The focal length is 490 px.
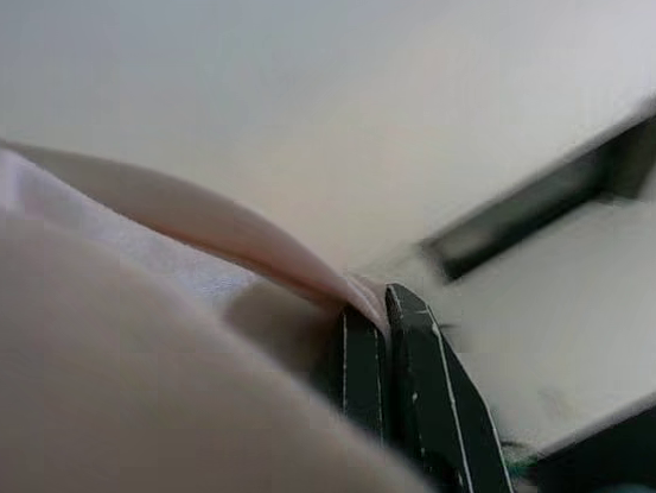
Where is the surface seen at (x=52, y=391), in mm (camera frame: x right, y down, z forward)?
(-69, 36, 122)

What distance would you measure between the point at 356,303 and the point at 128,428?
0.07 metres

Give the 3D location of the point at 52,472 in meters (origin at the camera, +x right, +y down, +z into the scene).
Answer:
(-0.063, 0.052, 0.111)

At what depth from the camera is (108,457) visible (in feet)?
0.37

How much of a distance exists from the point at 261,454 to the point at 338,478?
2.3 cm

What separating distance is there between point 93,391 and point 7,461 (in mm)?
22

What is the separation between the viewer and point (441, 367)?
0.09 meters

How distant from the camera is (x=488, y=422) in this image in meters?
0.09

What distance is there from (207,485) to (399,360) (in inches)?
2.04

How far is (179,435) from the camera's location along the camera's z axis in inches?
4.56

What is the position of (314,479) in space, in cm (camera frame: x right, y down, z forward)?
(-0.3, 4.6, 9.3)

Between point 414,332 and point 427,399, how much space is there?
0.01m

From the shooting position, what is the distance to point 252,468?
107mm

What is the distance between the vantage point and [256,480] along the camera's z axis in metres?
0.10

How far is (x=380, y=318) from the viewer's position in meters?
0.10

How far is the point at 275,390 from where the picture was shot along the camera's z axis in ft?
0.38

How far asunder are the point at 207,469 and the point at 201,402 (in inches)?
0.69

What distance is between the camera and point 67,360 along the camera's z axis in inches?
5.00
